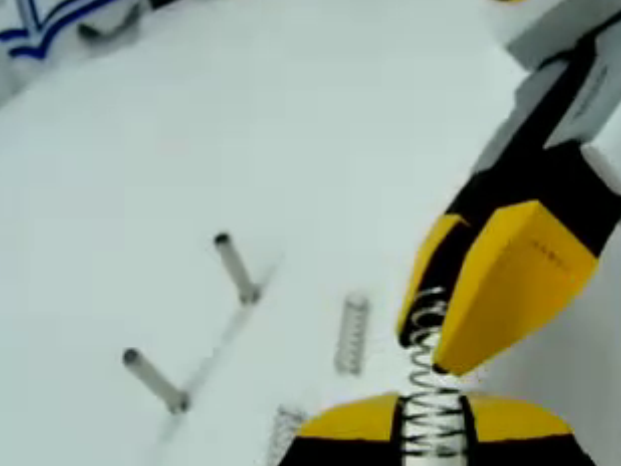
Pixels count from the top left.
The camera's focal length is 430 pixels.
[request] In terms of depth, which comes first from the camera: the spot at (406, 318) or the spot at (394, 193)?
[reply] the spot at (406, 318)
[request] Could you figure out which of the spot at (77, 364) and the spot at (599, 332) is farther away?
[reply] the spot at (77, 364)
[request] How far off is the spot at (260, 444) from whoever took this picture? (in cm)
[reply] approx. 21.7 centimetres
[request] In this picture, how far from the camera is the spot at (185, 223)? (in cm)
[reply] approx. 36.2 centimetres
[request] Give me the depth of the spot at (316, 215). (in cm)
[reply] approx. 33.8 centimetres
